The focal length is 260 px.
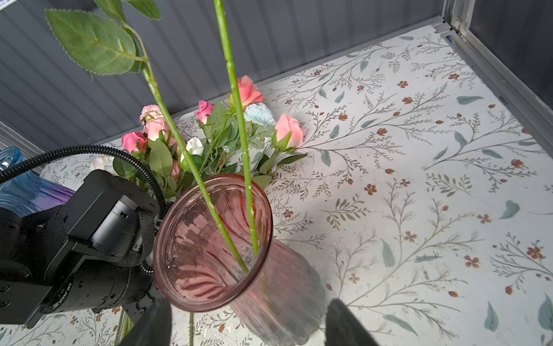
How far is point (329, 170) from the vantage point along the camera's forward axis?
450mm

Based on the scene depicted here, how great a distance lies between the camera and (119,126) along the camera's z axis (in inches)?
29.33

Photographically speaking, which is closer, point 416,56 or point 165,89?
point 416,56

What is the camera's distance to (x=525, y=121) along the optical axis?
408mm

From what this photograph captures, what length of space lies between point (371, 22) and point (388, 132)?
0.932ft

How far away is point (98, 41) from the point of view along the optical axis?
15.7 cm

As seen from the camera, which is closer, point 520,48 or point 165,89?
point 520,48

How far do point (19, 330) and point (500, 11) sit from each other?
3.360 feet

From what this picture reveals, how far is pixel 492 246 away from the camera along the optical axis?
0.332 meters

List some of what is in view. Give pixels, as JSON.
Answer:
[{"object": "black ribbed cable", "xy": [81, 147]}]

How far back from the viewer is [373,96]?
50.6 cm

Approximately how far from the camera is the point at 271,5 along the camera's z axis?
54.0 cm

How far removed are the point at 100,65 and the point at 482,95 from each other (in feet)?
1.695

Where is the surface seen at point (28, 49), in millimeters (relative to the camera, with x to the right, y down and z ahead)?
(-578, -269, 543)

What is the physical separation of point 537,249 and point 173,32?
0.672 metres

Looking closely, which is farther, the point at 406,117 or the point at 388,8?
the point at 388,8

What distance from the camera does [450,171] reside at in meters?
0.391

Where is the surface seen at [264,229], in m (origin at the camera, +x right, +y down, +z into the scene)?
(-0.010, 0.036, 0.184)
